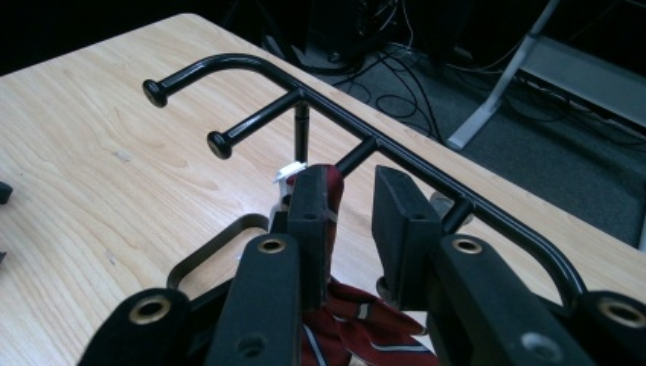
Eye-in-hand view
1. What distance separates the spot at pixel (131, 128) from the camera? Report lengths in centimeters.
39.4
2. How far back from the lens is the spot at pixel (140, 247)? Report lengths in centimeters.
30.1
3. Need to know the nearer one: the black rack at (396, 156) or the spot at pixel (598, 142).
black rack at (396, 156)
